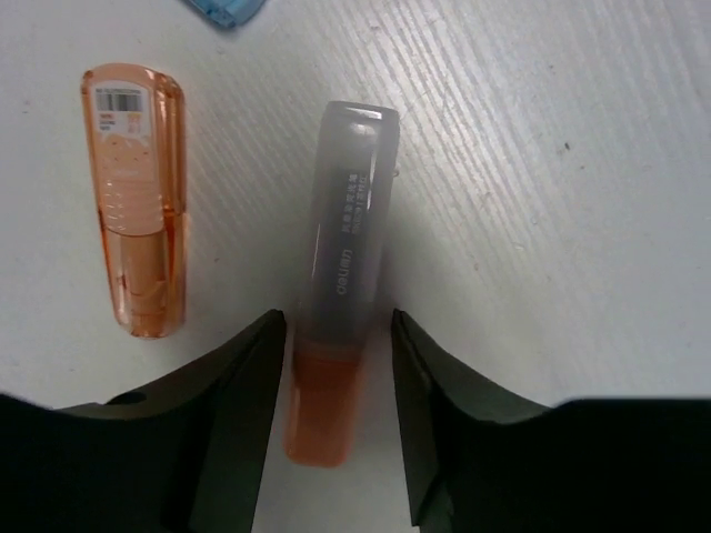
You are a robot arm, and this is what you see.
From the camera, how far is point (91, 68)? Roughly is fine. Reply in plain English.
0.13 metres from the camera.

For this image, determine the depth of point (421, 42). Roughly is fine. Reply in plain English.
0.13 metres from the camera.

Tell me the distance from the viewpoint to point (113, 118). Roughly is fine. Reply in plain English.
Maybe 0.12 metres.

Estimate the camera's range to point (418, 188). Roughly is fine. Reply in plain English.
Close to 0.14 metres.

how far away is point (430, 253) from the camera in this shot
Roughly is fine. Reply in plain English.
Approximately 0.15 metres.

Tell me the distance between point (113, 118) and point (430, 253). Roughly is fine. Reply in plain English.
About 0.10 metres apart.

